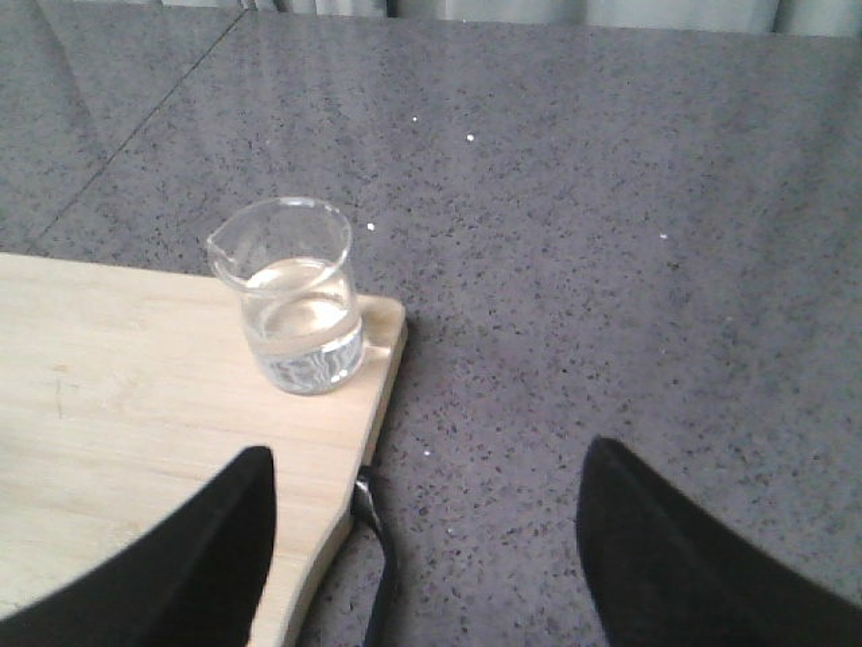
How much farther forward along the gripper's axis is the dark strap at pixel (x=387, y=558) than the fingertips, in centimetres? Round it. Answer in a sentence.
The dark strap at pixel (x=387, y=558) lies ahead of the gripper tips, along the gripper axis, by 8 centimetres.
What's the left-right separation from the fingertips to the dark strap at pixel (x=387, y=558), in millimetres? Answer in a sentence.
The lateral move that lines the hand up with the dark strap at pixel (x=387, y=558) is 16 millimetres left.
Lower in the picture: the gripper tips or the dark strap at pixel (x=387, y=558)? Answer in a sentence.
In the picture, the dark strap at pixel (x=387, y=558) appears lower than the gripper tips.
